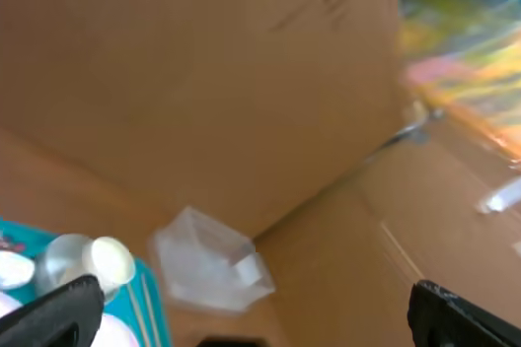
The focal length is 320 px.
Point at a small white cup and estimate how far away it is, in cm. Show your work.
Position in the image: (108, 261)
Opposite edges: (81, 255), (121, 285)
Size in pixels = √((121 - 81)² + (285 - 255)²) = 50 px
Physical size ≈ 6.7 cm
Depth = focal length × physical size / size in pixels = 320 × 6.7 / 50 = 42.9 cm
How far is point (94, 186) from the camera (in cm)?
69.0
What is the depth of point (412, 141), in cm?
108.1
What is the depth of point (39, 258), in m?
0.425
